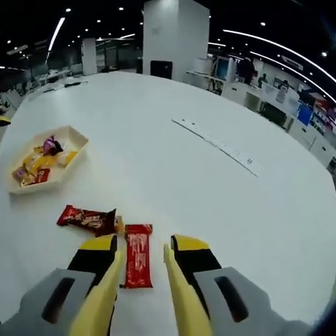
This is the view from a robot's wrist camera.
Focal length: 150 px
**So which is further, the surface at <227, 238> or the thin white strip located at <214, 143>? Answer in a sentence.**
In terms of distance to the camera, between the surface at <227, 238> and the thin white strip located at <214, 143> the larger belongs to the thin white strip located at <214, 143>.

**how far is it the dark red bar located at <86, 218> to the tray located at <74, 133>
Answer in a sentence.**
The dark red bar located at <86, 218> and the tray located at <74, 133> are 8.9 inches apart.

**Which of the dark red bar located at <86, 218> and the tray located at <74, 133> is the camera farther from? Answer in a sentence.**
Between the dark red bar located at <86, 218> and the tray located at <74, 133>, the greater distance from the camera belongs to the tray.

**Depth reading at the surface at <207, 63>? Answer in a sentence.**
From the lens, the surface at <207, 63> is about 81.1 inches away.

